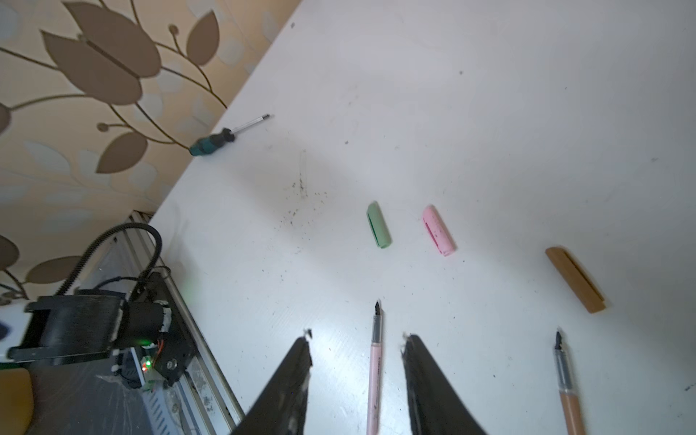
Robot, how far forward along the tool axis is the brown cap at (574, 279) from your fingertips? The brown cap at (574, 279): 10.6 cm.
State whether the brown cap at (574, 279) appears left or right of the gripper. Right!
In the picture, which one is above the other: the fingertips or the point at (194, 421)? In the picture, the fingertips are above the point at (194, 421).
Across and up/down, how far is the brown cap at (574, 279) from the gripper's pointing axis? It's 19.8 cm to the right and 6.2 cm down in the gripper's frame.
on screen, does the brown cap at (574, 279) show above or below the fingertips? The brown cap at (574, 279) appears above the fingertips in the picture.
